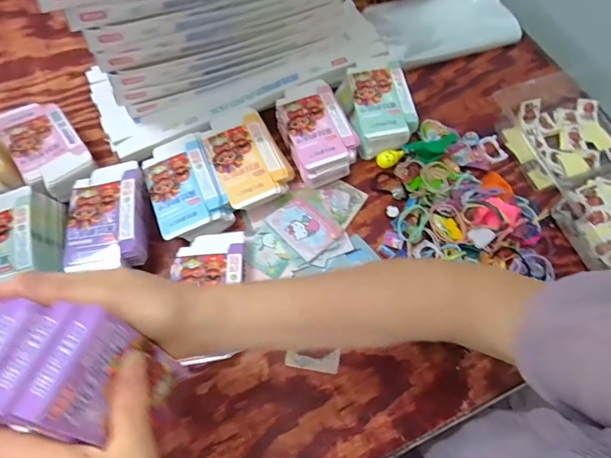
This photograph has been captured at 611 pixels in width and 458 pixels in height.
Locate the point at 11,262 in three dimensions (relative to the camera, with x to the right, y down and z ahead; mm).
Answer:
(-350, 40, 477)

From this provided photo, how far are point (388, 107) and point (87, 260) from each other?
450 millimetres

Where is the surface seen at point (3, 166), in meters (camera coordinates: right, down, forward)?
(-0.405, -0.083, 0.536)

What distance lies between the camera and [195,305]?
0.905ft

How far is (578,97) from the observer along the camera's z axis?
631mm

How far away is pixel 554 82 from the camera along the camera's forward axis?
65.7cm

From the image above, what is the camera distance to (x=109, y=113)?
1.950ft

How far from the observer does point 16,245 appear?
1.587ft

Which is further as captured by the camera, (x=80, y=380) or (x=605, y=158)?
(x=605, y=158)

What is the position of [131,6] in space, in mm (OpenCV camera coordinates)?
(-187, -239, 429)

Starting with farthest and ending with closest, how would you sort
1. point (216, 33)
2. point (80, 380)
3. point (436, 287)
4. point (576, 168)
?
1. point (576, 168)
2. point (216, 33)
3. point (436, 287)
4. point (80, 380)

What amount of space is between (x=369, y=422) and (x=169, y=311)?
294mm

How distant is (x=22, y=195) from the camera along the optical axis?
51.5 centimetres

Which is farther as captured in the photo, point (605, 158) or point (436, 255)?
point (605, 158)

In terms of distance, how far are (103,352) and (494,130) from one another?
58.9cm

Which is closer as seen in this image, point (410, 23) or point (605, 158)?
point (605, 158)

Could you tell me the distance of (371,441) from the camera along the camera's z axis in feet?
1.452

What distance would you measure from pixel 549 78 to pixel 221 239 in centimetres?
58.8

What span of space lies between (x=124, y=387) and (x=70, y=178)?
39.6cm

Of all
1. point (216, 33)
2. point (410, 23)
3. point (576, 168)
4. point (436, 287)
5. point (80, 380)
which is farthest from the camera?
point (410, 23)

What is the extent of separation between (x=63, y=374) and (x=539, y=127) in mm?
663

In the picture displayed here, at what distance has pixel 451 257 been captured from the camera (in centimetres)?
52.3

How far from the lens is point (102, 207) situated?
505 millimetres
